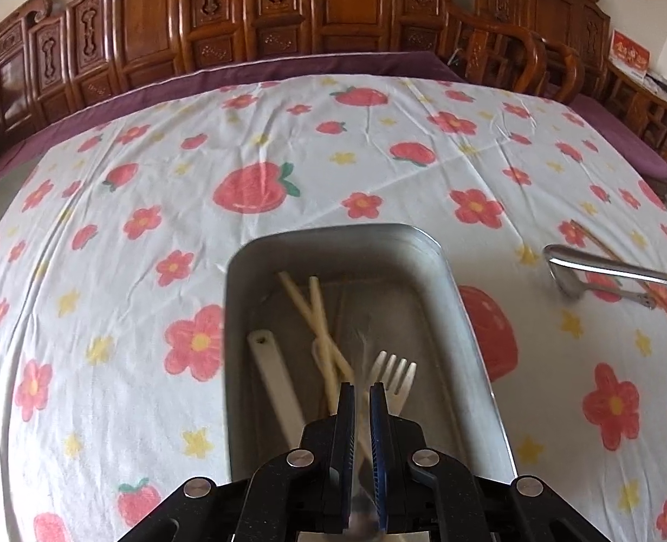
Query: For this image, determine the depth of point [401, 155]. No need to be exact. Tell me briefly.
Result: Point [401, 155] sits about 34cm away.
Query: For this image, determine the depth of point [324, 519]. No need to be exact. Tell me briefly.
Result: Point [324, 519] sits about 6cm away.
Query: For this image, determine the depth of point [410, 122]. No need to be exact. Tell me briefly.
Result: Point [410, 122] sits about 39cm away.
Query: For this image, determine the depth of point [585, 224]. No need to be exact. Tell me briefly.
Result: Point [585, 224] sits about 29cm away.
Query: For this image, determine the depth of point [461, 324]. No need to be exact. Tell me briefly.
Result: Point [461, 324] sits about 16cm away.
